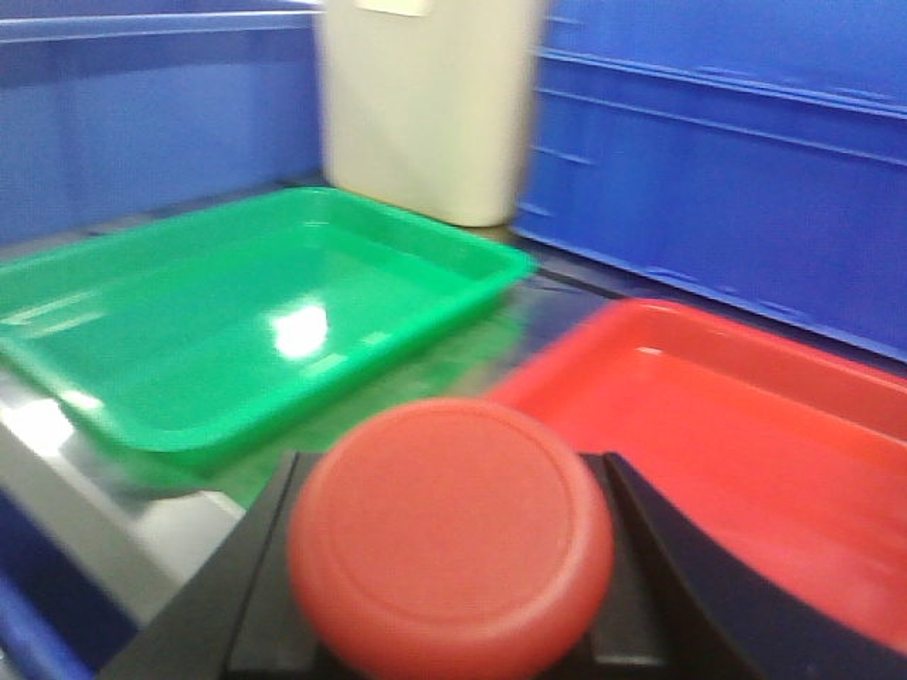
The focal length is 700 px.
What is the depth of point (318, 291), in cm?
52.9
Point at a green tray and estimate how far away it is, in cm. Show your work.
Pixel: (187, 333)
Endpoints: (34, 379), (518, 252)
Size in pixels = √((518 − 34)² + (379 − 252)²) = 500 px
Physical size ≈ 33.0 cm
Distance from the camera = focal length × physical size / size in pixels = 700 × 33.0 / 500 = 46.2 cm
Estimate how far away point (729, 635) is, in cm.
6.8
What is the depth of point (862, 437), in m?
0.406
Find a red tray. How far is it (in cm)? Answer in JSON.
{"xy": [773, 438], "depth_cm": 40.1}
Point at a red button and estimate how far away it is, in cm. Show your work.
Pixel: (451, 546)
Endpoints: (289, 539), (611, 539)
Size in pixels = 611 − 289 = 322 px
Physical size ≈ 3.7 cm
Distance from the camera = focal length × physical size / size in pixels = 700 × 3.7 / 322 = 8.0 cm
